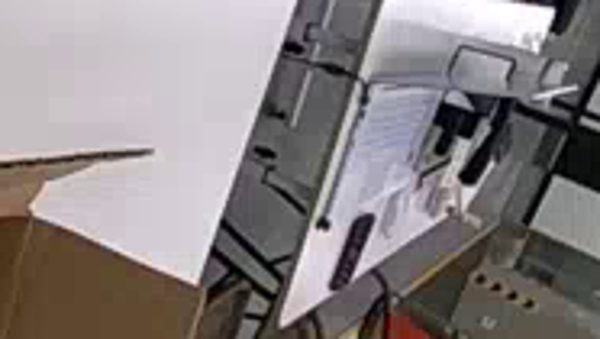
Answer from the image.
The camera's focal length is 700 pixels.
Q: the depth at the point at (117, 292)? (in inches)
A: It's 9.8 in away.
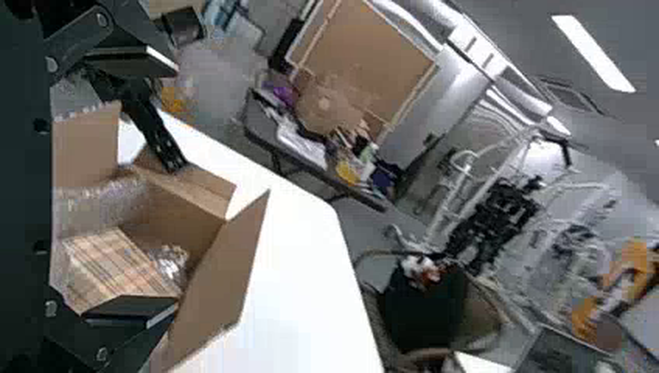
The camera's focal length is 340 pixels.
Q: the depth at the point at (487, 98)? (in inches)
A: It's 185.0 in away.
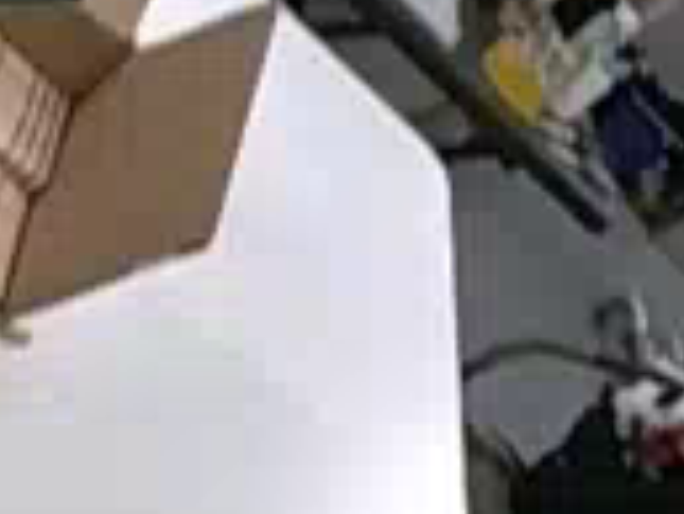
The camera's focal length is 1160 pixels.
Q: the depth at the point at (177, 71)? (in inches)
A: It's 21.5 in away.
